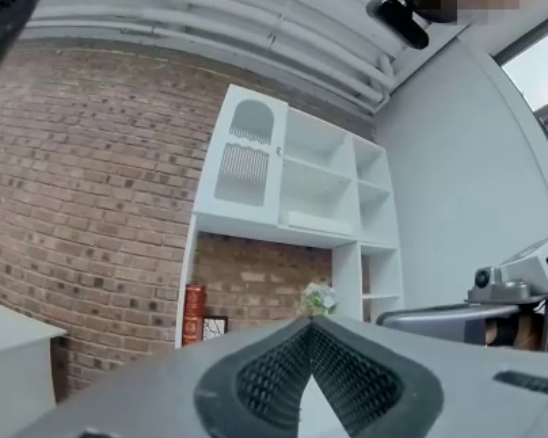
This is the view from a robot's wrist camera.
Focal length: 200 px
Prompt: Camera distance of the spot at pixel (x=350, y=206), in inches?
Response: 39.0

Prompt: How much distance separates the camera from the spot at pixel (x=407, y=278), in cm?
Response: 124.6

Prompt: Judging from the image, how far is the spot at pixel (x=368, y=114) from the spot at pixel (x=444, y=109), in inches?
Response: 31.3

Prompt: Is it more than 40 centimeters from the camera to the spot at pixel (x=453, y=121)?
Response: yes

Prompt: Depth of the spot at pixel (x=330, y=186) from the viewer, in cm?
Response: 108.4

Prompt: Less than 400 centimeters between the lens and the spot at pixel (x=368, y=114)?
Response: yes

